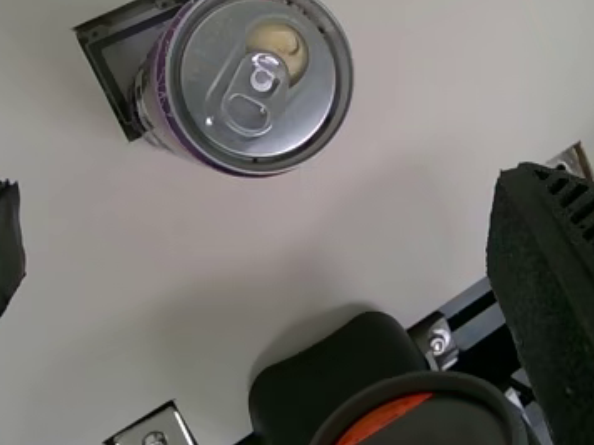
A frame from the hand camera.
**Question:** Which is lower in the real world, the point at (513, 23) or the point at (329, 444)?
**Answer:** the point at (513, 23)

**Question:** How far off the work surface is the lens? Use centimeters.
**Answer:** 32.6cm

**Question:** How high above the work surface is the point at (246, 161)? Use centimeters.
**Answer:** 15.0cm

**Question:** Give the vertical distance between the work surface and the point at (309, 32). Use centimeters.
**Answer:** 15.2cm

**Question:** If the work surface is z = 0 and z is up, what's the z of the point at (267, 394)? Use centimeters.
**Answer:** 1.8cm

